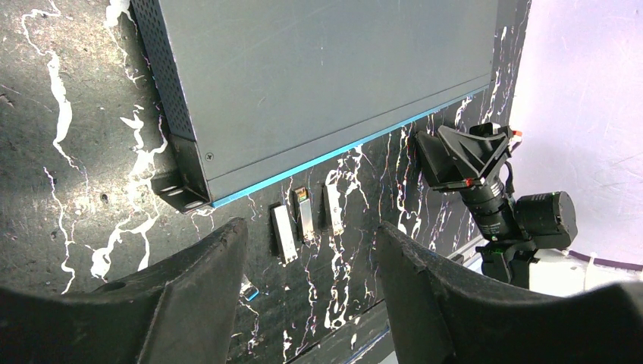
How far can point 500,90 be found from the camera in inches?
24.25

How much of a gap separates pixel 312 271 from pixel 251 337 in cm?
9.1

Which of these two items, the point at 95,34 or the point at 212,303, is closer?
the point at 212,303

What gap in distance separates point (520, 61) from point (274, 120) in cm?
68.1

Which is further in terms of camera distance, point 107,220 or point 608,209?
point 608,209

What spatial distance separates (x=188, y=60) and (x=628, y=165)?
0.77 m

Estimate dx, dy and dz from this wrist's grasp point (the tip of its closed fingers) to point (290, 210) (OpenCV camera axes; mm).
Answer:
(-22, 7, 172)

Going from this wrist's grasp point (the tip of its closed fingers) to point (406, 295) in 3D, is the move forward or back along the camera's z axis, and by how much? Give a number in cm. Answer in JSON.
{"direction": "back", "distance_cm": 4.9}

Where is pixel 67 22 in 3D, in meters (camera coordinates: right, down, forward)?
(-0.135, -0.089, 0.176)

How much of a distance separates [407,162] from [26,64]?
394mm

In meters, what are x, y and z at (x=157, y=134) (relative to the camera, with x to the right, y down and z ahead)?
(-0.107, -0.034, 0.221)

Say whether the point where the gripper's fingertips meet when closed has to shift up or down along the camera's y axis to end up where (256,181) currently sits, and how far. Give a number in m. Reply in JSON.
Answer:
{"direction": "up", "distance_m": 0.020}

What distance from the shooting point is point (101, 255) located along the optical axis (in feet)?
0.71

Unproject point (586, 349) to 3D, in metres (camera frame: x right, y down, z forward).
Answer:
(0.032, 0.020, 0.039)

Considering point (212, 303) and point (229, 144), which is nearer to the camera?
point (212, 303)

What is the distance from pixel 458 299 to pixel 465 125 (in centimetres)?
54.7

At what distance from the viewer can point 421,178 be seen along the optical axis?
487mm

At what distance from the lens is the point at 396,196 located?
1.475ft

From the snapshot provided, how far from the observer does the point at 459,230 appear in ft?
2.11

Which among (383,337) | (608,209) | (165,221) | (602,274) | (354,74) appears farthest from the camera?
(608,209)

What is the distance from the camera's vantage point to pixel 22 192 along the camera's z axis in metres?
0.18

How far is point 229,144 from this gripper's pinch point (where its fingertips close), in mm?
93

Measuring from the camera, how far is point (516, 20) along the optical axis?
1.951ft

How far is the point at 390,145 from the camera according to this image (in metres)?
0.41

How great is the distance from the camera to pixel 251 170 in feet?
0.75

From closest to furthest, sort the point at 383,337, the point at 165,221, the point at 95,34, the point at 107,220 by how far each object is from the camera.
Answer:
the point at 95,34
the point at 107,220
the point at 165,221
the point at 383,337

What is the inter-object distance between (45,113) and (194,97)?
0.08 m
